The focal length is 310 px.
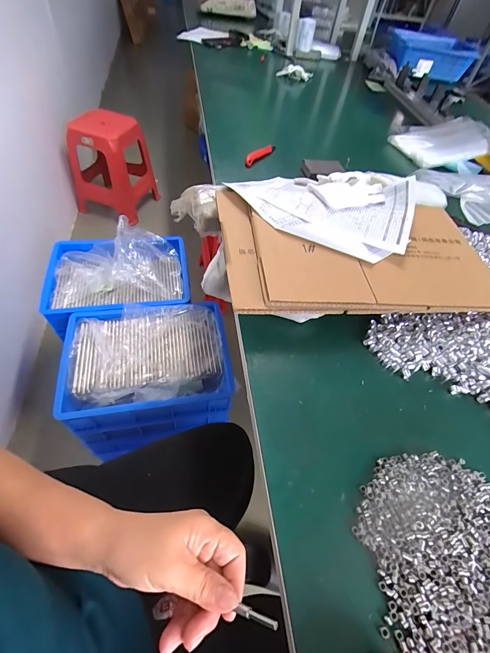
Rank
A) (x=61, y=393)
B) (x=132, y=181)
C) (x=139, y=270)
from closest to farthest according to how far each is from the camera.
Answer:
(x=61, y=393) < (x=139, y=270) < (x=132, y=181)

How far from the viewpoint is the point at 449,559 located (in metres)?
0.316

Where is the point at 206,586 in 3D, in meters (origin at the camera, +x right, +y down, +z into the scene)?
(-0.030, 0.207, 0.248)

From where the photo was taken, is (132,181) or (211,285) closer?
(211,285)

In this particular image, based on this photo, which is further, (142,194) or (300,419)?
(142,194)

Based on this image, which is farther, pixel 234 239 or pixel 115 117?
pixel 115 117

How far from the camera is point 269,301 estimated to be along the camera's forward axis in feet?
1.417

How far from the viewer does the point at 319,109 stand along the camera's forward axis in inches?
60.38

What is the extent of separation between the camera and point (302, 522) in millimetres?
330

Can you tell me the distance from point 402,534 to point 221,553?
195 mm

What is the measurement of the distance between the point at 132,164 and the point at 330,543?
1916 mm

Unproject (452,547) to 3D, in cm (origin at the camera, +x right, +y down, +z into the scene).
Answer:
(21.4, 22.8, 32.2)

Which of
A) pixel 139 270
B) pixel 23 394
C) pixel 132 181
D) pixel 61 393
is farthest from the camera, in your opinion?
pixel 132 181

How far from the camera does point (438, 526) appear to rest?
333mm

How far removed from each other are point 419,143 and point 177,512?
1.066 m

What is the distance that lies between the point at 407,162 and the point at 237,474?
96.6cm

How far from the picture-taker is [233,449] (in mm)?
582

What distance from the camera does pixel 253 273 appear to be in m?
0.464

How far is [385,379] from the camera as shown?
0.451 m

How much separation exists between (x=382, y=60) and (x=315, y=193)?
1109 mm

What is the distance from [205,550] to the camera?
0.867ft

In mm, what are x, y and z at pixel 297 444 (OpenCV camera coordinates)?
(65, 145, 382)

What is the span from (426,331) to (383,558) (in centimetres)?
32.5
